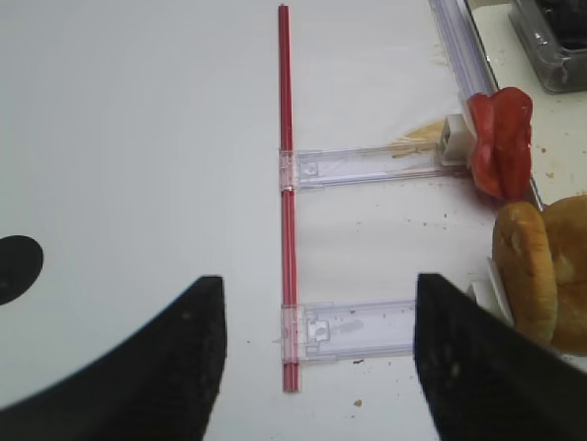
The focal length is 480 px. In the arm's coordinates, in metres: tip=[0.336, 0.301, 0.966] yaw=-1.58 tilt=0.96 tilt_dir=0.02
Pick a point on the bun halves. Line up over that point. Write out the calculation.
Bun halves: at (569, 275)
Going straight down, the gripper lands at: (329, 435)
Gap right in the picture: about 0.139 m
Gap up in the picture: about 0.071 m
Picture right, in the arm's axes = (cos(yaw), sin(yaw)) = (cos(-1.58), sin(-1.58)) = (-0.009, -1.000)
Picture up, in the arm's axes = (-sin(yaw), cos(yaw)) = (1.000, -0.009)
Move = gap right * picture right + gap up * picture up = 0.139 * (-0.009, -1.000) + 0.071 * (1.000, -0.009) = (0.070, -0.140) m
Target = tip + move = (0.336, 0.301) + (0.070, -0.140) = (0.406, 0.161) m
Length of the move = sqrt(0.070^2 + (-0.140)^2) = 0.157 m
Already lined up (within 0.02 m)? 0.157 >= 0.02, so no
